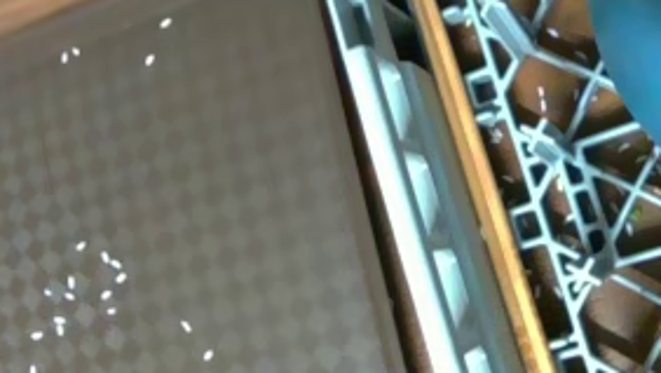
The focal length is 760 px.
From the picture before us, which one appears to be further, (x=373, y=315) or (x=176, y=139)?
(x=176, y=139)

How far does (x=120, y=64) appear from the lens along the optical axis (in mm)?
451

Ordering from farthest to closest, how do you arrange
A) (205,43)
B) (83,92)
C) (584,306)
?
(83,92) → (205,43) → (584,306)

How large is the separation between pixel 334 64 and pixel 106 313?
0.19m

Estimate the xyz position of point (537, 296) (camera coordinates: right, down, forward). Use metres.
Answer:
(0.096, 0.050, 0.343)

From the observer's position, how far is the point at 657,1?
242mm

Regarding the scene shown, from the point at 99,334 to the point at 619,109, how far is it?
30.6 centimetres

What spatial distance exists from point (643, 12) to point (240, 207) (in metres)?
0.24

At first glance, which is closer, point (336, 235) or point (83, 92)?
point (336, 235)

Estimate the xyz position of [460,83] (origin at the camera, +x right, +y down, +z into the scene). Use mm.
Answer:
(60, -47, 344)

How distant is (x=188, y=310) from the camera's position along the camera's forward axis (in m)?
0.42

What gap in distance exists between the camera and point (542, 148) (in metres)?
0.34

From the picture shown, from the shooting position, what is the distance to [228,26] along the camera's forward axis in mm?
424

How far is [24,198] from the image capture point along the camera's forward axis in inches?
18.63

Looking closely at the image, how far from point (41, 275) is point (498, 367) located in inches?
11.36

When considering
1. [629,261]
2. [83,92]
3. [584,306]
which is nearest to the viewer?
[629,261]

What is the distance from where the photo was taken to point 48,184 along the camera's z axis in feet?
1.53

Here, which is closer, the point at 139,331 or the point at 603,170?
the point at 603,170

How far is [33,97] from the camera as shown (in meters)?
0.47

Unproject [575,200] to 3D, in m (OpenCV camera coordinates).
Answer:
(0.109, 0.006, 0.329)

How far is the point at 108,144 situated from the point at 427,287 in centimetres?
24.8

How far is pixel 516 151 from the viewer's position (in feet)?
1.12

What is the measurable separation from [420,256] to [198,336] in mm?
187
